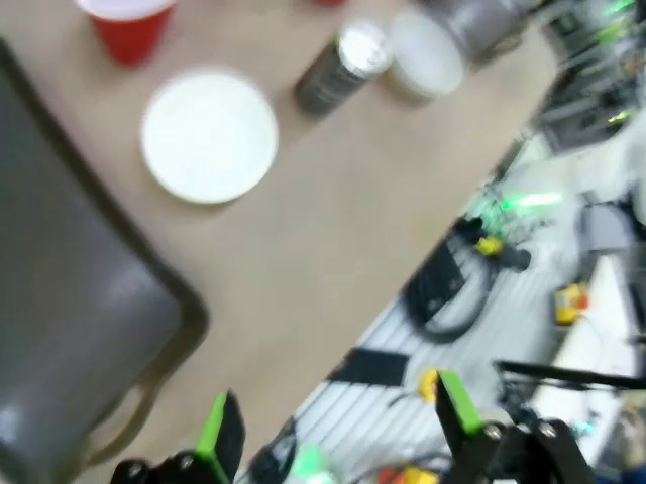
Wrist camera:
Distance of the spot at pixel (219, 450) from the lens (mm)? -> Around 94 millimetres.
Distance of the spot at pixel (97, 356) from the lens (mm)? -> Around 273 millimetres.
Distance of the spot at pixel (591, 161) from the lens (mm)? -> Around 584 millimetres.
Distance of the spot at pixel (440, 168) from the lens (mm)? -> Around 454 millimetres.
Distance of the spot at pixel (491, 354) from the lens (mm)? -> Around 697 millimetres.
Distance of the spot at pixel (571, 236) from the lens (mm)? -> Around 754 millimetres.
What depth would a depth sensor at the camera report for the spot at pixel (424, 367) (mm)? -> Around 612 millimetres.
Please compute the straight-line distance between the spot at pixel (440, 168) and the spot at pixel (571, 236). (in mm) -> Around 552 millimetres.
